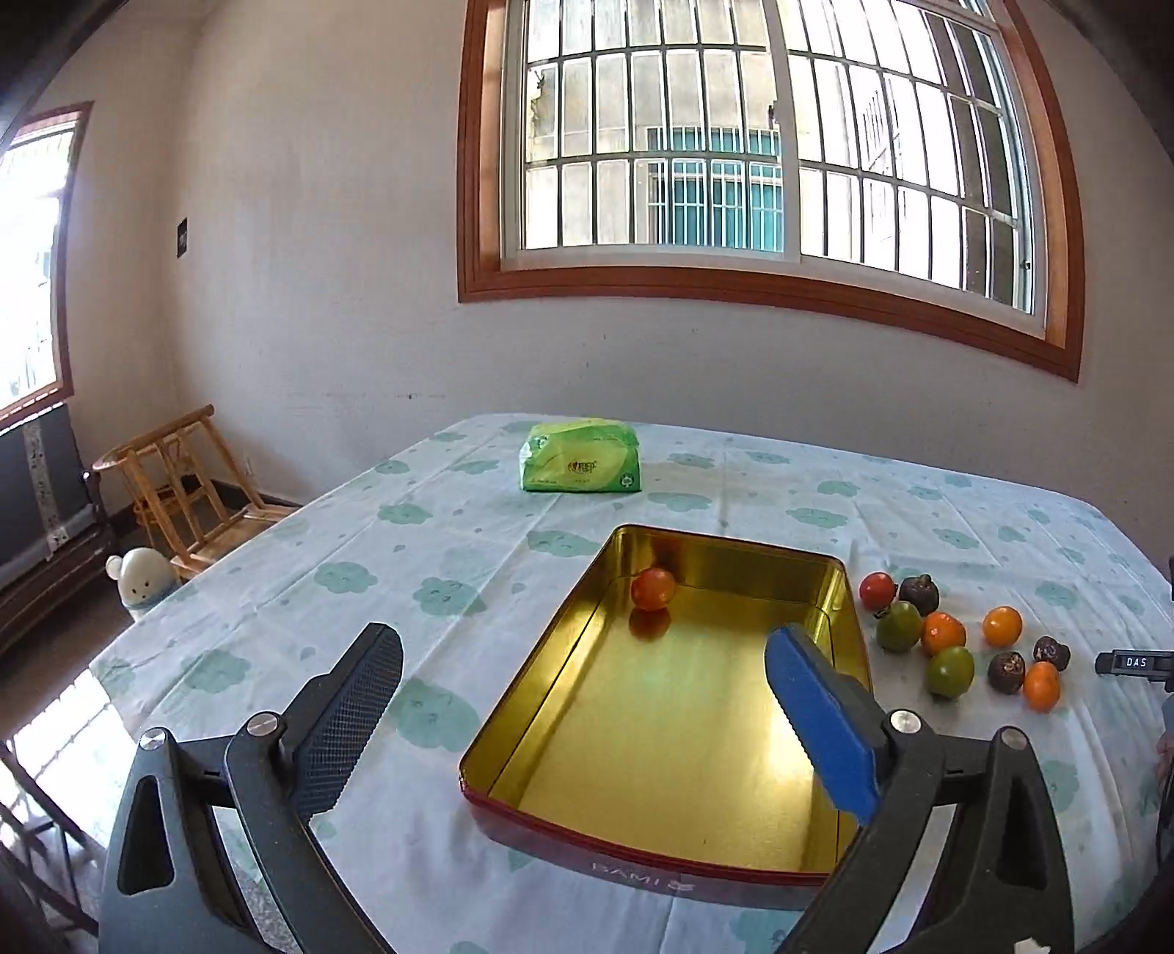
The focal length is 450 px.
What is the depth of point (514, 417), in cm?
77.8
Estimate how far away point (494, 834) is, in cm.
15.8
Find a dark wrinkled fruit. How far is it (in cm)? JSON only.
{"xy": [919, 591], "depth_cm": 28.8}
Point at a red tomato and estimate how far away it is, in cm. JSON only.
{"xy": [654, 588], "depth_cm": 31.3}
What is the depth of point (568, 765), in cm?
20.6
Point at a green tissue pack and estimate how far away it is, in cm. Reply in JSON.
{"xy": [593, 455], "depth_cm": 49.5}
